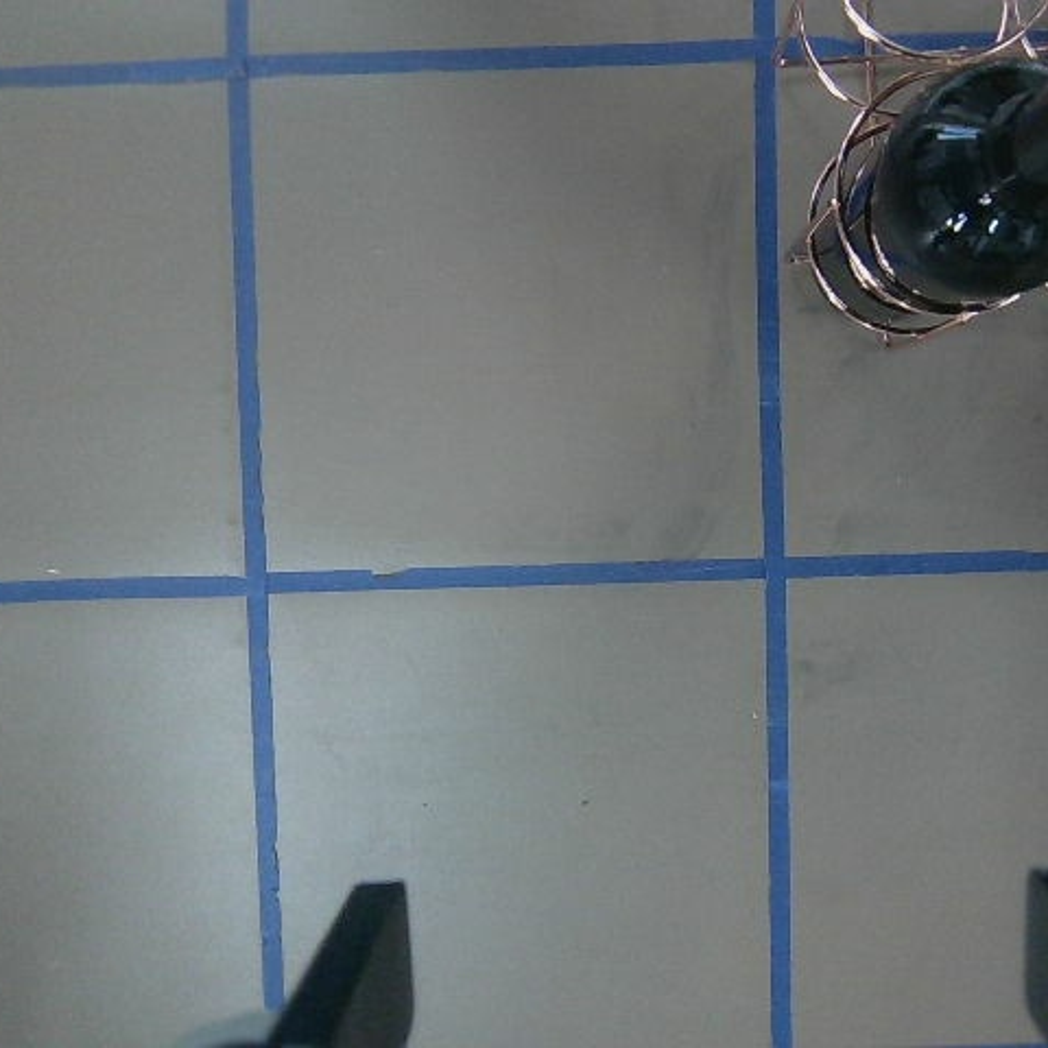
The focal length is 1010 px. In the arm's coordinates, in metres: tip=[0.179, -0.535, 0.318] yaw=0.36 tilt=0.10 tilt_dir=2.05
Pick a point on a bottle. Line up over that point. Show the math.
Bottle: pixel (992, 186)
Going straight down, the gripper lands at: (673, 652)
Offset right in the picture ≈ 0.090 m
Offset up in the picture ≈ 0.153 m
Picture right, in the arm's axes = (cos(yaw), sin(yaw)) = (cos(0.36), sin(0.36)) = (0.936, 0.352)
Picture up, in the arm's axes = (-sin(yaw), cos(yaw)) = (-0.352, 0.936)
Move = offset right × picture right + offset up × picture up = 0.090 × (0.936, 0.352) + 0.153 × (-0.352, 0.936) = (0.030, 0.175) m
Goal = tip + move = (0.179, -0.535) + (0.030, 0.175) = (0.209, -0.360) m
Length of the move = √(0.030² + 0.175²) = 0.178 m
Lined up before moving (within 0.02 m)? 0.178 ≥ 0.02, so no
